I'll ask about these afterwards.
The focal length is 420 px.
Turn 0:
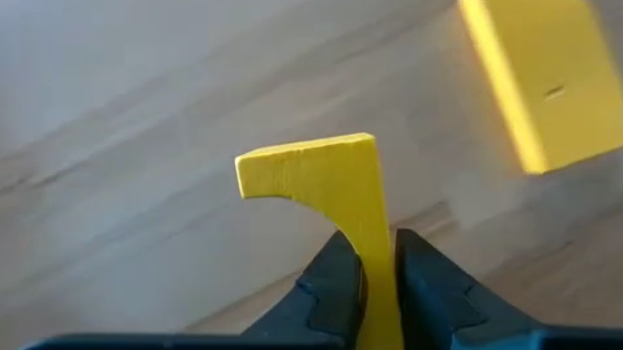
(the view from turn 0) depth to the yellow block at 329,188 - 89 mm
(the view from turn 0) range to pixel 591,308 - 126 mm
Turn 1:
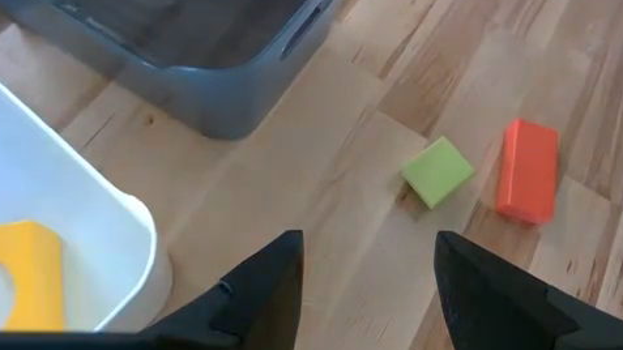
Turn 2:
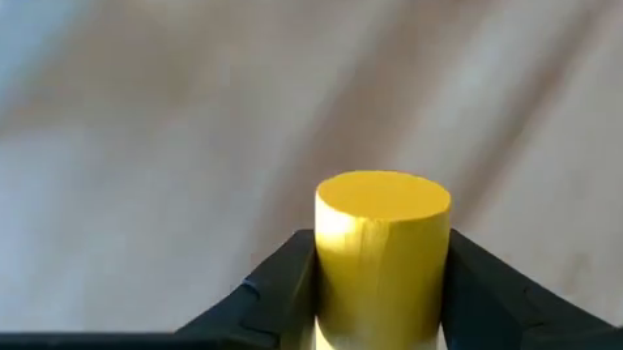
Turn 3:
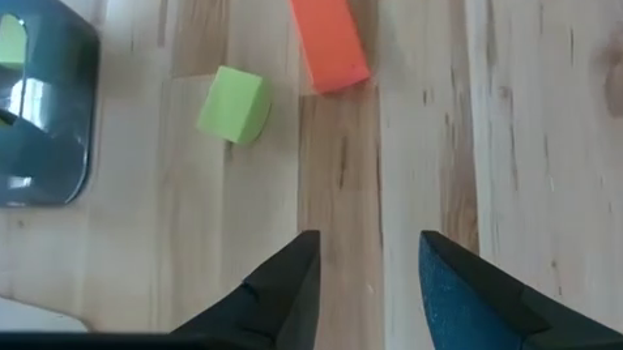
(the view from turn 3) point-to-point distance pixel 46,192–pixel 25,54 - 75 mm
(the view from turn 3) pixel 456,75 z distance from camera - 204 mm
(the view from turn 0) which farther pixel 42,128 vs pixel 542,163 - Pixel 42,128
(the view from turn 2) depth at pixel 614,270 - 190 mm
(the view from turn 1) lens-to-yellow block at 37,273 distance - 197 mm
